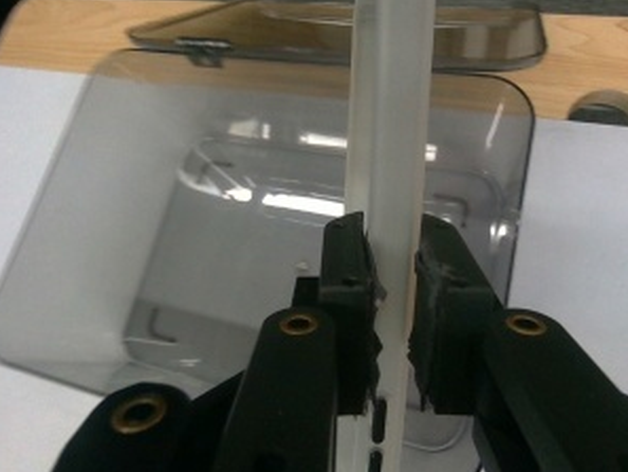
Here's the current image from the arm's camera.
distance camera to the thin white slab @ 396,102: 7.8 centimeters.
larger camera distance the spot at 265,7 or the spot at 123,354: The spot at 265,7.
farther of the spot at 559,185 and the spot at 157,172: The spot at 157,172.
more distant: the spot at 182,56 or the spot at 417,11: The spot at 182,56.
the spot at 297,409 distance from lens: 5.5 centimeters.
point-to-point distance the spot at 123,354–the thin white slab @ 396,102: 29.0 centimeters.
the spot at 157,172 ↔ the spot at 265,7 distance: 17.5 centimeters.
